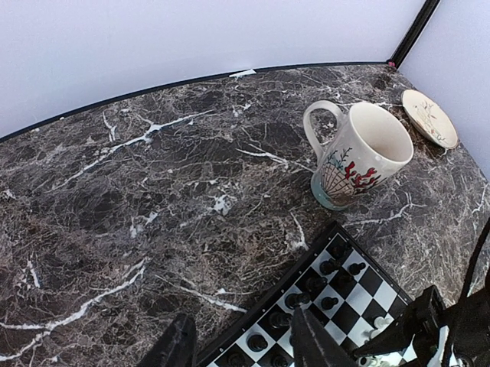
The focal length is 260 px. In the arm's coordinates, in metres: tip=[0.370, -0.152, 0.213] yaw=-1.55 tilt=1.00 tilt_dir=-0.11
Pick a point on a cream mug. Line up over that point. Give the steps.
Cream mug: pixel (370, 153)
Going straight down, the gripper lands at: (209, 329)
Error right in the image ≈ 0.149 m
Error up in the image ≈ 0.155 m
Image right, in the arm's axes = (cos(yaw), sin(yaw)) = (cos(-1.55), sin(-1.55)) = (0.021, -1.000)
Image up, in the arm's axes = (-sin(yaw), cos(yaw)) = (1.000, 0.021)
Move = error right · image right + error up · image up = 0.149 · (0.021, -1.000) + 0.155 · (1.000, 0.021) = (0.158, -0.146) m
New position = tip + move = (0.370, -0.152) + (0.158, -0.146) = (0.528, -0.298) m
Distance to move = √(0.158² + (-0.146)²) = 0.215 m
Lined up to begin with (within 0.02 m)? 0.215 ≥ 0.02, so no
